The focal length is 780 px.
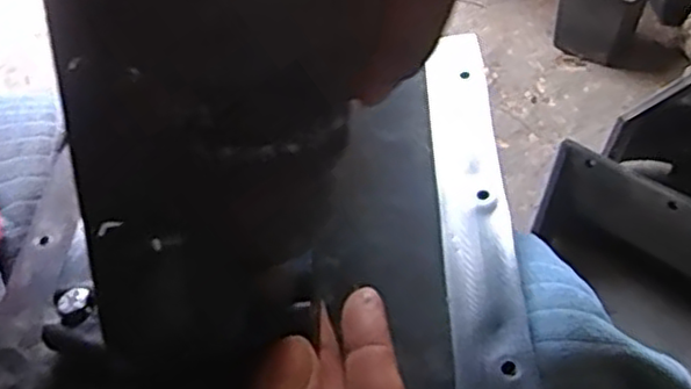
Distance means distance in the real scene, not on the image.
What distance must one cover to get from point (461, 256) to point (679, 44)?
113.1 centimetres

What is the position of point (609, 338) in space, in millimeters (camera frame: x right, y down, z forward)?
(111, 59, 333)

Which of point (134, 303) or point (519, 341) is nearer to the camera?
point (134, 303)

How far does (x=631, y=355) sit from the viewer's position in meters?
0.338

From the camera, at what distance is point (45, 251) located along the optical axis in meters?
0.385

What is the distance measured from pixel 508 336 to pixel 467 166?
3.64 inches

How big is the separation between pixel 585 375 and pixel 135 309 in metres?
0.184

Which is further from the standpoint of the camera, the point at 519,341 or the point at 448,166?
the point at 448,166

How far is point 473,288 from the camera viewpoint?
1.067ft

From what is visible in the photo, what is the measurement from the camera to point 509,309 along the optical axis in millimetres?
317

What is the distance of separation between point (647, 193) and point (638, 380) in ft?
1.495

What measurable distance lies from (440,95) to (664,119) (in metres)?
0.576

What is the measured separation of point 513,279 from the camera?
1.071ft

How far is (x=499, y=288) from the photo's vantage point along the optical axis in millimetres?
323

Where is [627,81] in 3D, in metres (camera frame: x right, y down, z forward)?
(0.452, -0.181, 1.222)

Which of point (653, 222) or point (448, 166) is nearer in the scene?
point (448, 166)

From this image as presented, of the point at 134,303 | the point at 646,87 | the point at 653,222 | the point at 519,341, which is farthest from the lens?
the point at 646,87

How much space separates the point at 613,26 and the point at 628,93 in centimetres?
11.0

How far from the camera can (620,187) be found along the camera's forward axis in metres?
0.776

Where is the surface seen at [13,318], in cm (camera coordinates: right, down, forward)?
(-14.8, 5.4, 36.1)

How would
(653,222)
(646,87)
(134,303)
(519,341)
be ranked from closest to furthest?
(134,303) < (519,341) < (653,222) < (646,87)

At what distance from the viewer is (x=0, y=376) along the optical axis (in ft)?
1.114

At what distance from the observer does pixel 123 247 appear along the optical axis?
0.768 ft
